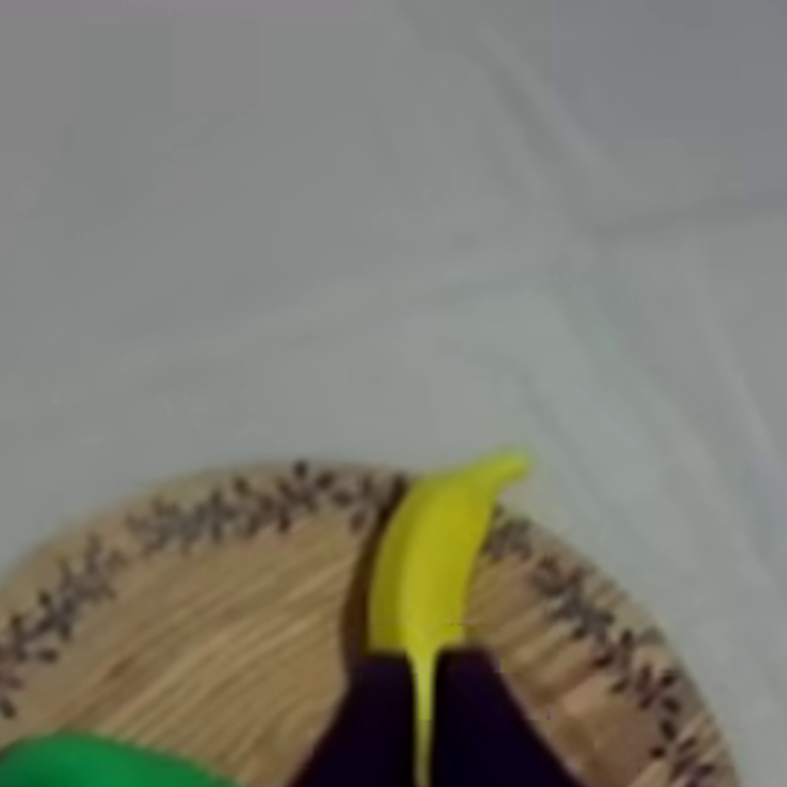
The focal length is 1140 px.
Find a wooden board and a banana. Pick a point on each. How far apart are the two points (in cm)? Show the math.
Wooden board: at (165, 636), depth: about 39.6 cm
Banana: at (437, 528), depth: about 40.3 cm
Difference in the image plane: about 10.4 cm
Depth difference = 40.3 - 39.6 = 0.7 cm
Distance = sqrt(difference in the image plane^2 + depth difference^2) = sqrt(10.4^2 + 0.7^2) = 10.4 cm
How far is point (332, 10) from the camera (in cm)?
54.3
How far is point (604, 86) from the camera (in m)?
0.58
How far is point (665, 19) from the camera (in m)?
0.62
